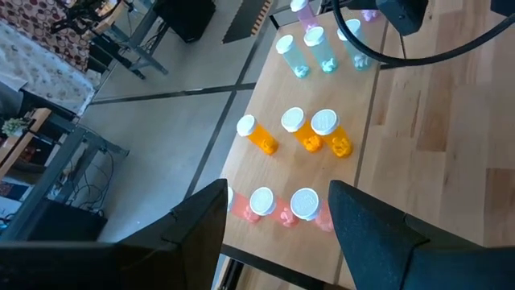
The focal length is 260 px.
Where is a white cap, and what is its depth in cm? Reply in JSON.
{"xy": [324, 121], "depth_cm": 25.5}
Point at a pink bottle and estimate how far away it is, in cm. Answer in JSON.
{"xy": [269, 205], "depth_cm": 24.6}
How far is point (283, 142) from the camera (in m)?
0.351
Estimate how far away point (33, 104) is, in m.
3.848
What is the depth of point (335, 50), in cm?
38.0
